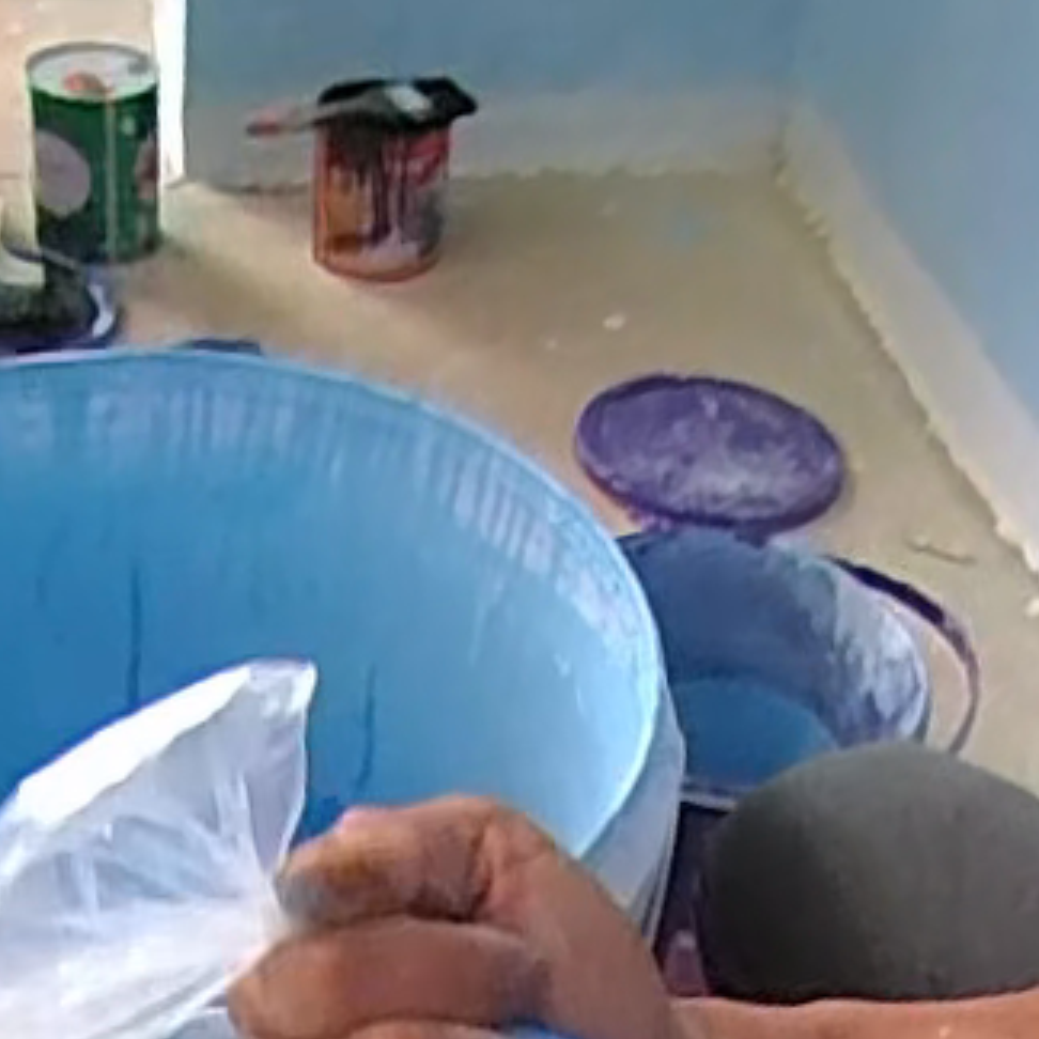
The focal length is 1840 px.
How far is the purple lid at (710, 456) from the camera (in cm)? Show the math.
Edge pixels: (574, 434), (847, 473)
Actual span ≈ 19.1 cm
Apparent span = √((847 − 574)² + (473 − 434)²) = 276 px
Distance = focal length × actual span ÷ apparent span = 1840 × 19.1 ÷ 276 = 127.3 cm
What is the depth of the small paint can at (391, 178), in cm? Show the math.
Edge pixels: (385, 77), (385, 283)
Actual span ≈ 15.8 cm
Apparent span = 283 − 77 = 206 px
Distance = focal length × actual span ÷ apparent span = 1840 × 15.8 ÷ 206 = 141.1 cm
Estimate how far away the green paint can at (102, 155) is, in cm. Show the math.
Edge pixels: (90, 41), (97, 269)
Actual span ≈ 17.4 cm
Apparent span = √((97 − 90)² + (269 − 41)²) = 228 px
Distance = focal length × actual span ÷ apparent span = 1840 × 17.4 ÷ 228 = 140.4 cm
